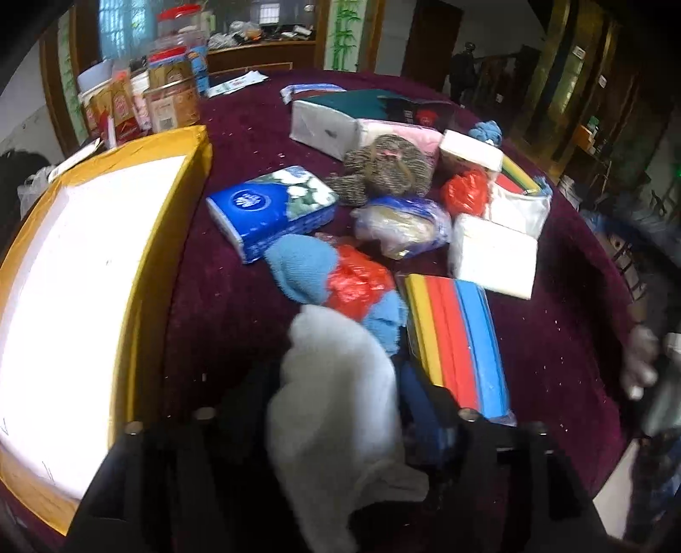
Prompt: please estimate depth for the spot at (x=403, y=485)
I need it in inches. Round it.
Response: Roughly 3 in.

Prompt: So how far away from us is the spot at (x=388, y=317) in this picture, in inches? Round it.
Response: The camera is 5 in from the spot at (x=388, y=317).

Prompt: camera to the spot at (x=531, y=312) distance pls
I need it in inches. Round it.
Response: Maybe 6 in.

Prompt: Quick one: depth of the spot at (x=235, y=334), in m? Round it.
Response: It's 0.13 m away.

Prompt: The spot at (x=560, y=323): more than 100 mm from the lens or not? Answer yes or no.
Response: yes

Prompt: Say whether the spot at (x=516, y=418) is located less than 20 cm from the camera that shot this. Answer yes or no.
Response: yes

